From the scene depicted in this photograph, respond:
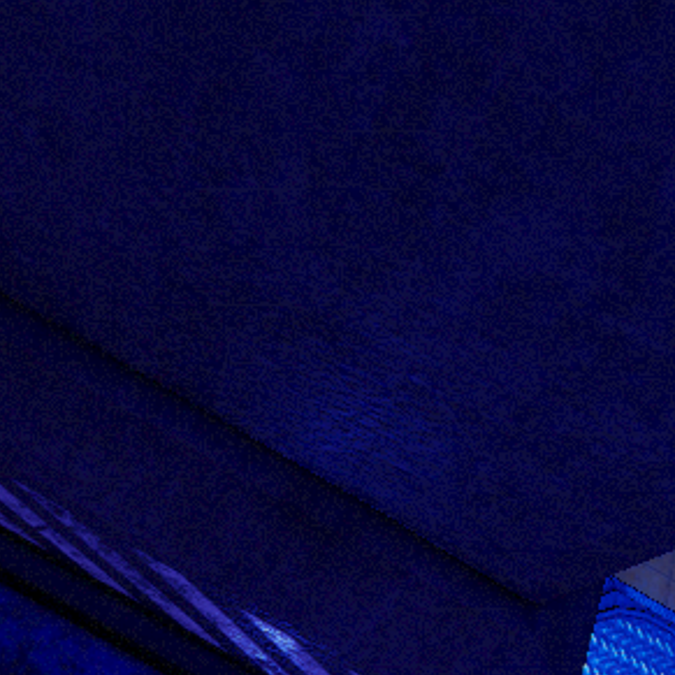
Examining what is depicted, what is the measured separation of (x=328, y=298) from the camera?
4.67 ft

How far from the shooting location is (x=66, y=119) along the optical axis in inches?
54.3

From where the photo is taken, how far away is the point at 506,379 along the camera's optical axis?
1359mm

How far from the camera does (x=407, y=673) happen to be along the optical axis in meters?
2.28

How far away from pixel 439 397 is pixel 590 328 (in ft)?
1.38

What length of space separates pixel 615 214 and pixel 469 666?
1.68m

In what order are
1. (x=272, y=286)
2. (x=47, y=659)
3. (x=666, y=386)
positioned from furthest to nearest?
(x=47, y=659) → (x=272, y=286) → (x=666, y=386)

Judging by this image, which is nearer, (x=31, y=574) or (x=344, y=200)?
(x=344, y=200)

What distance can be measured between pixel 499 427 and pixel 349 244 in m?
0.51

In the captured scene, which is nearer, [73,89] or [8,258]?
[73,89]

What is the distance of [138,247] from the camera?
1593 millimetres

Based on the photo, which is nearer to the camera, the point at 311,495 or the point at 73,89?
the point at 73,89

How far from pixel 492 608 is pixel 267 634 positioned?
0.80 m

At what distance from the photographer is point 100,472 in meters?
2.26

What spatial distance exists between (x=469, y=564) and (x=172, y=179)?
4.36 ft

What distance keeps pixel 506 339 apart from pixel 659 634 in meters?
6.34

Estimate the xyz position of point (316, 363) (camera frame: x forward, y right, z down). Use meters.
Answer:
(1.62, -0.04, 0.05)

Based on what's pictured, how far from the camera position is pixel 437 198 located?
1106mm

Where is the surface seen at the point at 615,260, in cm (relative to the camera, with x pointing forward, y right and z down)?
(103, 41, -11)

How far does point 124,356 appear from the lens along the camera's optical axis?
202 centimetres

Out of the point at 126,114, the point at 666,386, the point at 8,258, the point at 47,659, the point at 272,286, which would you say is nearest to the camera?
the point at 666,386

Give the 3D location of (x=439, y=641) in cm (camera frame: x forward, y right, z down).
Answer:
(221, 31, 88)

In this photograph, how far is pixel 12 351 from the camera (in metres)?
2.18
